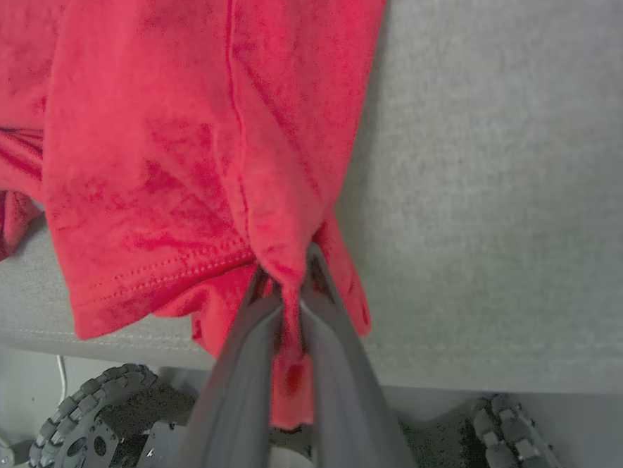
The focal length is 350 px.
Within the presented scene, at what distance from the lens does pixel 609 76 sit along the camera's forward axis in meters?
0.09

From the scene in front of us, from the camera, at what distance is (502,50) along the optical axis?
10.2cm

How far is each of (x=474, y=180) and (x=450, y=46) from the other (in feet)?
0.14

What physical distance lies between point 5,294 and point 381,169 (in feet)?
0.87

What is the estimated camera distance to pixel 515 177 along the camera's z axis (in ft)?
0.35

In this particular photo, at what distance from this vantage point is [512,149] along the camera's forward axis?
10.4cm

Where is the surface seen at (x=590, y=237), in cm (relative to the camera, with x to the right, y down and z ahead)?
(8.0, 0.1, 10.1)

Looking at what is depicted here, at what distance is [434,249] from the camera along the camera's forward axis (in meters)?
0.12

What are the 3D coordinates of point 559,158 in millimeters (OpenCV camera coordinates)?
(71, -22, 101)

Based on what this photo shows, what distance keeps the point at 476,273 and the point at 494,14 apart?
7.8 centimetres

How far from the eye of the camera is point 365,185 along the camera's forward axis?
0.400 ft

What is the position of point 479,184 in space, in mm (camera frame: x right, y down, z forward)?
(52, -15, 109)

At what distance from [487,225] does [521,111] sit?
1.35 inches

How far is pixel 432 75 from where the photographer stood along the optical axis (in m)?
0.11

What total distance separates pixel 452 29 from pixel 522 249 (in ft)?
0.23

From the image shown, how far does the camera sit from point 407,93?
11.2 centimetres

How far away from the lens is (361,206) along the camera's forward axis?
0.404ft
